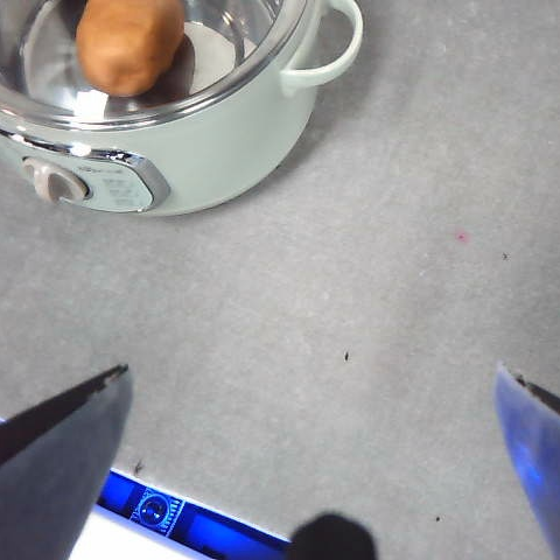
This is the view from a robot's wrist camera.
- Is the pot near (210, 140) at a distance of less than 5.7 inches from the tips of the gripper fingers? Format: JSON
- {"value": false}
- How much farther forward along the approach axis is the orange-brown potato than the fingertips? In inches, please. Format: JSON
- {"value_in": 10.2}
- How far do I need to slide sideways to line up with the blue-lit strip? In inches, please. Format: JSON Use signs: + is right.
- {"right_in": -0.6}
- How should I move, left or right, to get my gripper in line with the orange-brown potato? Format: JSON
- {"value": "left"}
